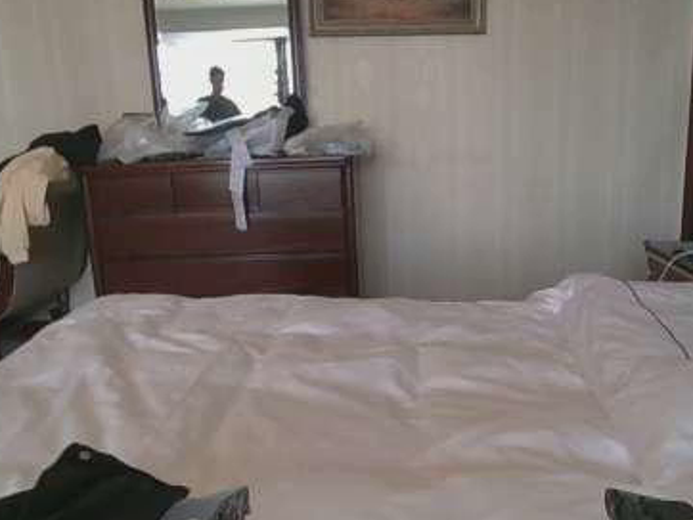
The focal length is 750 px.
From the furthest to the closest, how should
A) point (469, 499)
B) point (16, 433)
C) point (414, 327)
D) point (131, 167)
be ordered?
point (131, 167) > point (414, 327) > point (16, 433) > point (469, 499)

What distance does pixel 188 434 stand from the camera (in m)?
1.023

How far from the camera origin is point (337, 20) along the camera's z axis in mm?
3560

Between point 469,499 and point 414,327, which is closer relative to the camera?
point 469,499

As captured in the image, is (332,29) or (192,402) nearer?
(192,402)

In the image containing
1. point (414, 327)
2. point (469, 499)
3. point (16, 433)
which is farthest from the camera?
point (414, 327)

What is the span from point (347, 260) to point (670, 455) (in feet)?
8.183

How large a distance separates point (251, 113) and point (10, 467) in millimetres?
2843

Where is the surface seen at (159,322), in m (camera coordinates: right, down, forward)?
(-0.406, 0.139, 1.659)

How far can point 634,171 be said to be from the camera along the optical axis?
3603 mm

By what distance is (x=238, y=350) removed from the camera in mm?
1407

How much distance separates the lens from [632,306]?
54.93 inches

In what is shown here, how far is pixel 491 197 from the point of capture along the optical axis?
144.70 inches

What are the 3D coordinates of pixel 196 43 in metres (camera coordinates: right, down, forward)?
(-0.683, -0.989, 3.584)

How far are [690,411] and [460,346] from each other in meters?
0.551

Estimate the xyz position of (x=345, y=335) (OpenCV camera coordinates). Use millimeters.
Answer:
(-1, 155, 1516)

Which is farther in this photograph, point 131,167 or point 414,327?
point 131,167

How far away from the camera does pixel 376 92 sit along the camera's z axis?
362.3 centimetres

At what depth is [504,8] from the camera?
3515mm

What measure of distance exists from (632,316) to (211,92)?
2.692m

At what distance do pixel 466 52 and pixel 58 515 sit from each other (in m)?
3.235

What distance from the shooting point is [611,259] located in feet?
12.097

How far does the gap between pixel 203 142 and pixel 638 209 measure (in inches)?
81.86
